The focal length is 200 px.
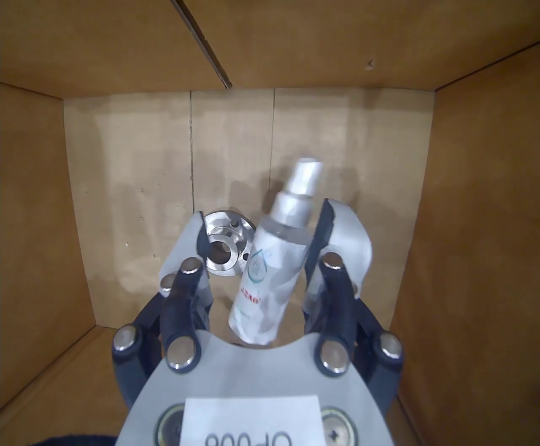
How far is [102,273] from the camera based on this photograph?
19.2cm

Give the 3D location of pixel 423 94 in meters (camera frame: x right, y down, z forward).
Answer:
(0.113, -0.083, 0.127)

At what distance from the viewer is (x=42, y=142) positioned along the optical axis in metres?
0.15

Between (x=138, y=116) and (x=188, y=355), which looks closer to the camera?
(x=188, y=355)

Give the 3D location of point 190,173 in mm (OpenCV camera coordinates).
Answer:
(-55, -34, 160)

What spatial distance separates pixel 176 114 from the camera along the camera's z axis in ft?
0.49

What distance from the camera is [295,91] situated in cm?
13.8

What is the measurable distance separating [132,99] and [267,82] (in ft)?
0.34

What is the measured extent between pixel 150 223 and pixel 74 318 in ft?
0.43

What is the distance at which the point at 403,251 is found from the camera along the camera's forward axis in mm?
152

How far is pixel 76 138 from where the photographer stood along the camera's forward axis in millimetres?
165

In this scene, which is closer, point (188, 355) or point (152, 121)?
point (188, 355)

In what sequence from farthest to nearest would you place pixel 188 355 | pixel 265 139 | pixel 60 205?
pixel 60 205 > pixel 265 139 > pixel 188 355

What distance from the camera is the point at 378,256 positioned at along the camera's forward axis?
15.5 cm

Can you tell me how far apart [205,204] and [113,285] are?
127 mm

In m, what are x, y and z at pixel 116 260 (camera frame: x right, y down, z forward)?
(-0.133, 0.041, 0.187)

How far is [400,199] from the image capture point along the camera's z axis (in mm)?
144

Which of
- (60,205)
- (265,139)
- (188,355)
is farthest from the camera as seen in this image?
(60,205)

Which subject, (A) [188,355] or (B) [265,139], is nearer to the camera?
(A) [188,355]

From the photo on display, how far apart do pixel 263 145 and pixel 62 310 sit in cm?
23.5

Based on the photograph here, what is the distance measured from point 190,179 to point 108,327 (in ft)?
0.62

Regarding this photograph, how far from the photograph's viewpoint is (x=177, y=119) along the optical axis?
0.497ft
